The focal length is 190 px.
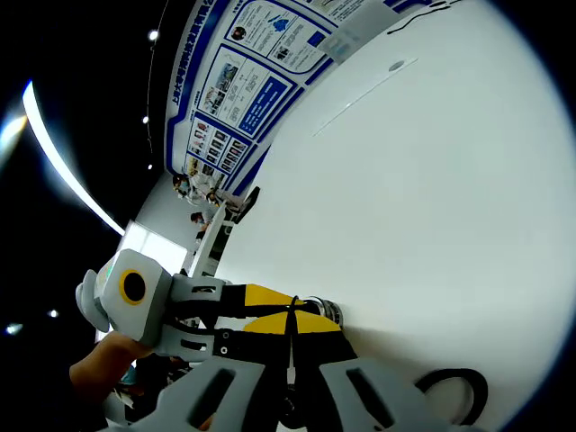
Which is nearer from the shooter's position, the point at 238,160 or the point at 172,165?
the point at 238,160

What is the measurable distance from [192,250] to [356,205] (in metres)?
4.251

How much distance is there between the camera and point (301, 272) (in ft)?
0.666

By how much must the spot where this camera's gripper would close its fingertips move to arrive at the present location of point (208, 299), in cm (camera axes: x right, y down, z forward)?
(-7.3, 0.2, 1.4)

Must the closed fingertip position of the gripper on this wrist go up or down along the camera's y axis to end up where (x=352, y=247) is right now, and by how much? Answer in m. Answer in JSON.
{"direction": "up", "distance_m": 0.041}

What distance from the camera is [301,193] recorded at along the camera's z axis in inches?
12.01

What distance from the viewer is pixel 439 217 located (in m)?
0.095

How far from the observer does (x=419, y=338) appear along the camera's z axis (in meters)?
0.072

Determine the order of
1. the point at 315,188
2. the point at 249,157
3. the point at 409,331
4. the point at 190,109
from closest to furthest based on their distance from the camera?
1. the point at 409,331
2. the point at 315,188
3. the point at 190,109
4. the point at 249,157

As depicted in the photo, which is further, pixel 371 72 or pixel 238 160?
pixel 238 160

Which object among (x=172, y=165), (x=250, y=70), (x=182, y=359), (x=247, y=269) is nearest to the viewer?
(x=182, y=359)

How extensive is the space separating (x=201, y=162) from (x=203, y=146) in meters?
0.484

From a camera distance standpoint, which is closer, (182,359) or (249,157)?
(182,359)

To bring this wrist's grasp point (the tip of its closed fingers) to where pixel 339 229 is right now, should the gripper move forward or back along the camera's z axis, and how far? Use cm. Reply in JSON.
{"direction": "forward", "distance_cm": 5.6}

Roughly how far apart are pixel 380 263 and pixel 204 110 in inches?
116.31

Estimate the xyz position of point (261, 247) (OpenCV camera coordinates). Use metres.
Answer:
(-0.055, 0.045, 0.342)

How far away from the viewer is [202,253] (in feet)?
5.922

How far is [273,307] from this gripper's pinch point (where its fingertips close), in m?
0.020

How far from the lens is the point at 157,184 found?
3621mm

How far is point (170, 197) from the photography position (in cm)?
373.5

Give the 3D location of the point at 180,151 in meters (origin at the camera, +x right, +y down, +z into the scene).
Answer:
(-2.169, -1.395, 3.075)

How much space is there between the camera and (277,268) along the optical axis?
0.252m

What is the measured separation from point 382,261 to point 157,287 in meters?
0.179

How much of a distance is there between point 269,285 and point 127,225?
4585mm

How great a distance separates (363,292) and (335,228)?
0.262 feet

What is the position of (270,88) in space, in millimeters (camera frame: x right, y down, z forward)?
(-247, -1569, 1812)

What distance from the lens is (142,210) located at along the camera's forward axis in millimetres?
3345
